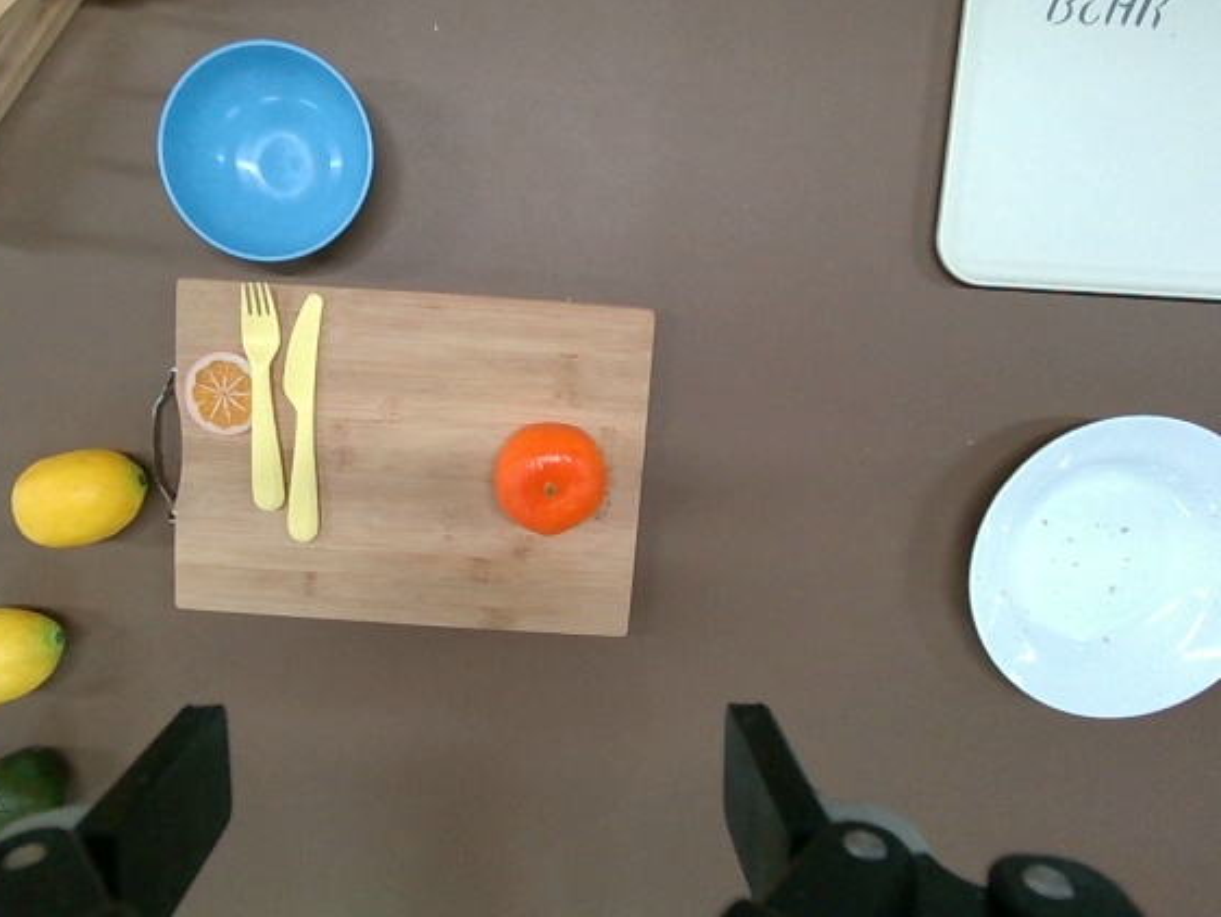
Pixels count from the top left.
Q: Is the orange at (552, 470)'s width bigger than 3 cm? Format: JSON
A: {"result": true}
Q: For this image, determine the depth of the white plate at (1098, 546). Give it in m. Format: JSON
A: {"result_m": 0.617}
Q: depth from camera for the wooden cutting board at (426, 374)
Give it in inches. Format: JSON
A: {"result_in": 22.9}
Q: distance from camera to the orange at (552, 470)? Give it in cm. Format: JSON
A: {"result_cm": 53.5}
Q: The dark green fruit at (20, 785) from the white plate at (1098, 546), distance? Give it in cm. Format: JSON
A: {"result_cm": 79.1}
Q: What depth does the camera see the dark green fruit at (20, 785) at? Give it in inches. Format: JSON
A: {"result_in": 22.9}
